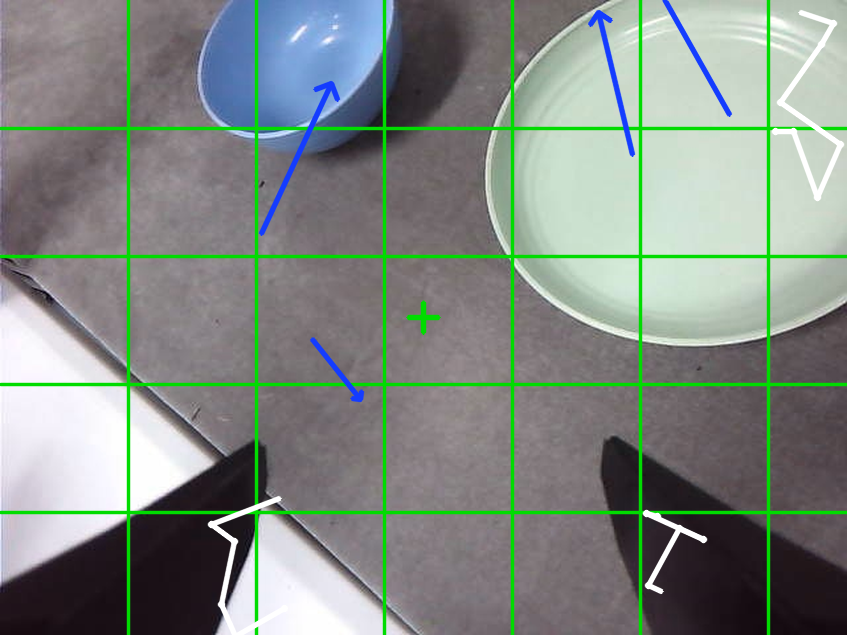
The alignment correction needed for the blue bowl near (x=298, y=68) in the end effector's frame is 9.5 centimetres left and 8.2 centimetres up.
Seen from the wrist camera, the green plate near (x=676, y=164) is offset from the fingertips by 12.5 centimetres right.
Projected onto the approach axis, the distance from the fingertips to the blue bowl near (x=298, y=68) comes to 34.8 centimetres.
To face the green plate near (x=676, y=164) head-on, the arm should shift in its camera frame up.
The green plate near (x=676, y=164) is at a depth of 30.9 centimetres.
